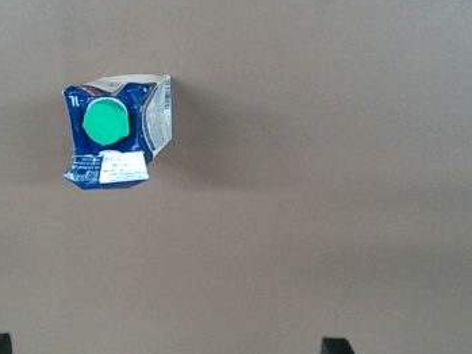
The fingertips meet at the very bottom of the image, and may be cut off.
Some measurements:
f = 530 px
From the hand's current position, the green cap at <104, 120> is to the left.
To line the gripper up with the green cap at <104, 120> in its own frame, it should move 6 cm to the left and 6 cm up.
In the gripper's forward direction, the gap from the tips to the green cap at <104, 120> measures 22 cm.
